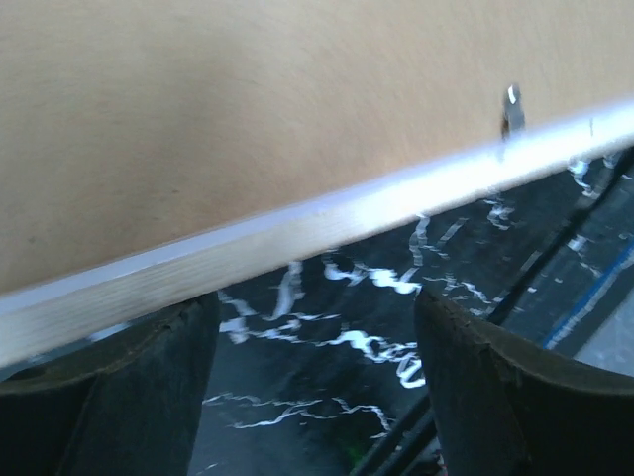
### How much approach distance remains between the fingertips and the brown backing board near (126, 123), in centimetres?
0.7

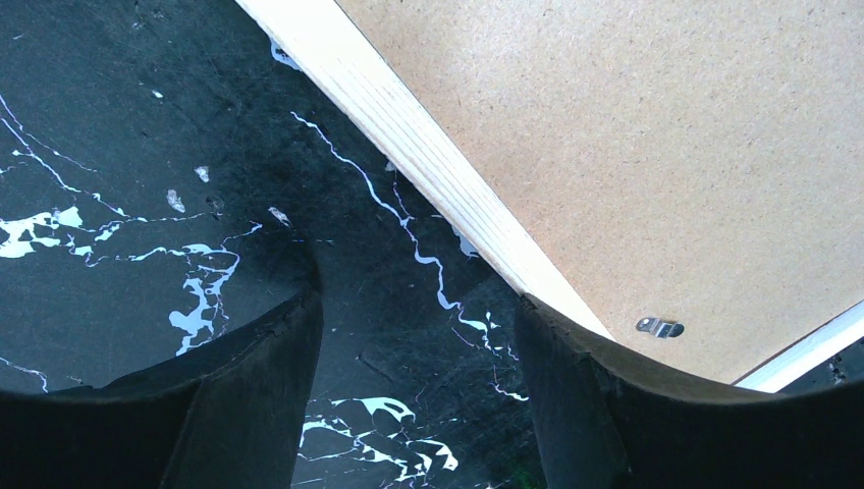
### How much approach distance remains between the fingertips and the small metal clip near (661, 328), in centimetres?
1.3

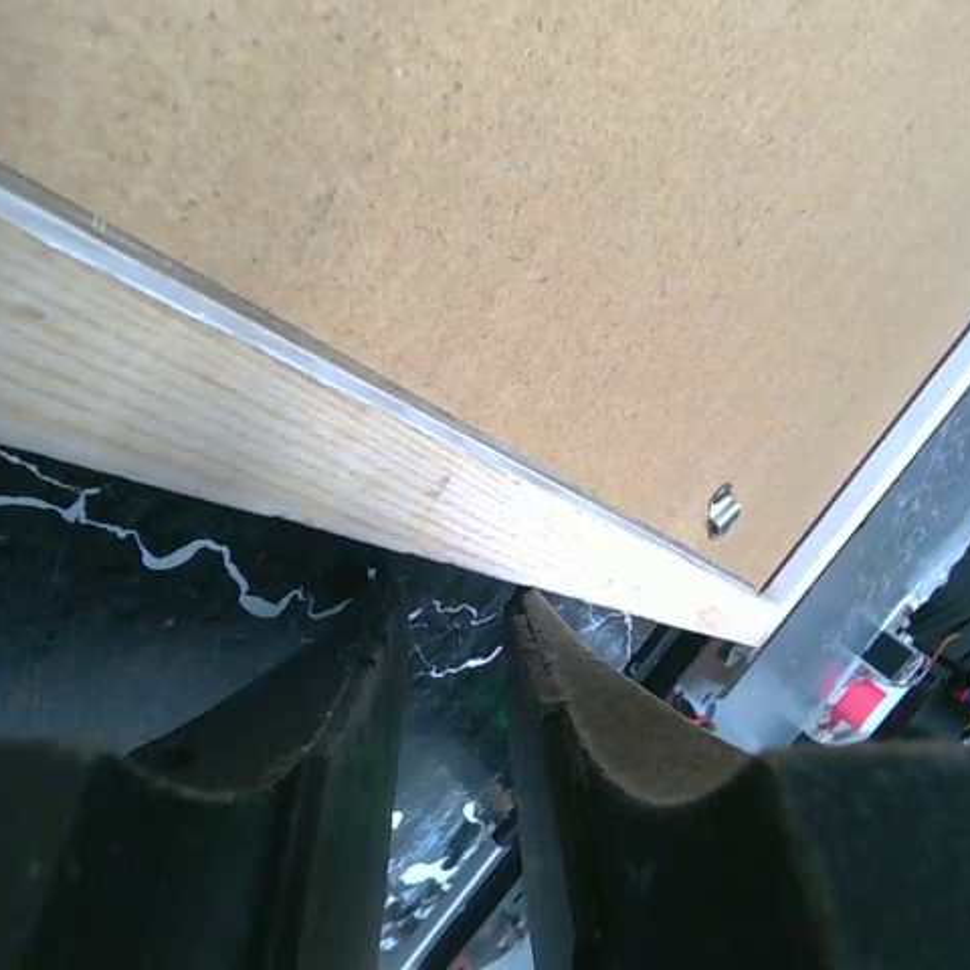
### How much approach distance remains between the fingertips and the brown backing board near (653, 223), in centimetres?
2.7

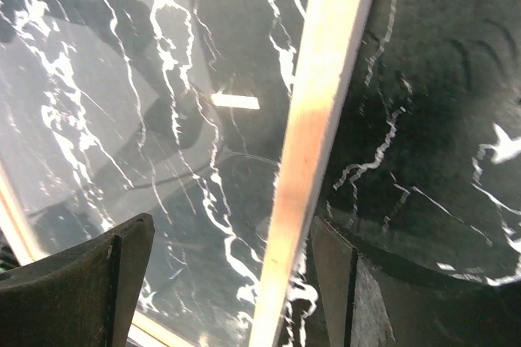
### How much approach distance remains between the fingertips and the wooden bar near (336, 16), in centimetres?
3.3

